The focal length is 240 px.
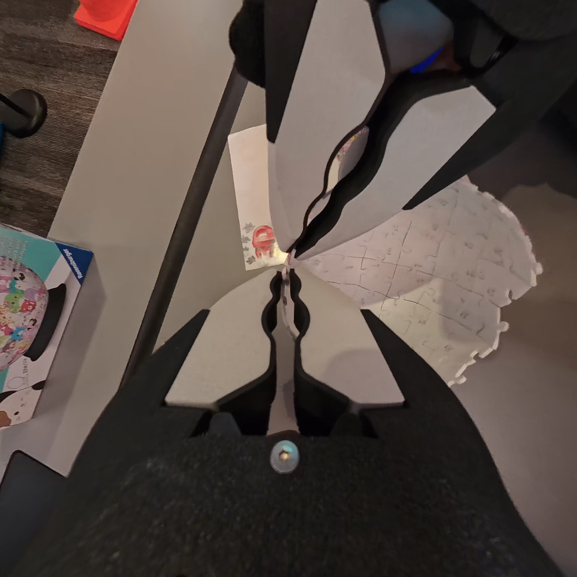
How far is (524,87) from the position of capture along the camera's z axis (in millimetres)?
72

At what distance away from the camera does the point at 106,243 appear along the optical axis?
26.9cm

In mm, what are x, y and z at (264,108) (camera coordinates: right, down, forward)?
(-25, -189, 253)

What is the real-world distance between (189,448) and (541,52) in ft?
0.443

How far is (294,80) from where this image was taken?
0.074 meters

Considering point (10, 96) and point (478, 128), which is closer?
point (478, 128)

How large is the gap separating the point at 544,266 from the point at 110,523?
0.287 m

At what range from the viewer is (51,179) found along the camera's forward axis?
1.150 m

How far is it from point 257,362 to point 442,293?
0.498ft

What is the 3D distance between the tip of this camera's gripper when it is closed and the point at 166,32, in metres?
0.354

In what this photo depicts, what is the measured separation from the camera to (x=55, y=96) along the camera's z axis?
1.199m

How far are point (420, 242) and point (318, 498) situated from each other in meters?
0.170

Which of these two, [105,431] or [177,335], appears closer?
[105,431]

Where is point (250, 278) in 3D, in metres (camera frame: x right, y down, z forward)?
(-0.037, -0.010, 0.236)

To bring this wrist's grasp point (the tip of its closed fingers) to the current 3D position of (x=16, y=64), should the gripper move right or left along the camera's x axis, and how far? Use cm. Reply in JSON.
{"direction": "left", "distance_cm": 142.2}

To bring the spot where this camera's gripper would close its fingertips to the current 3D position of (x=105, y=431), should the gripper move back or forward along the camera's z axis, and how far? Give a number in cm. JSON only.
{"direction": "back", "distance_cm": 8.6}

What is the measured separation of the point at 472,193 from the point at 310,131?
0.097m

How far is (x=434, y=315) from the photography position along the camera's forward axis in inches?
6.76

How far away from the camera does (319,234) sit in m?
0.114

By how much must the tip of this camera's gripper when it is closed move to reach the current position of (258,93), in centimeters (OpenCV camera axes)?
(-3.0, -19.7, 11.3)

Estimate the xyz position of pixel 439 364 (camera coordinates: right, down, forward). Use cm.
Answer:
(9.4, 4.7, 15.0)

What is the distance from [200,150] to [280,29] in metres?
0.229

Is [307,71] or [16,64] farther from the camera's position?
[16,64]

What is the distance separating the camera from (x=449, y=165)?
3.49 inches

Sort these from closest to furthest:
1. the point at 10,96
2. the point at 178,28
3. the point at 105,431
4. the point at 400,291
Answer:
the point at 105,431, the point at 400,291, the point at 178,28, the point at 10,96

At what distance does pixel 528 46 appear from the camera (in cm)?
6.7

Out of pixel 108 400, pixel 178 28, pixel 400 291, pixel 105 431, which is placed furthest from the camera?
pixel 178 28
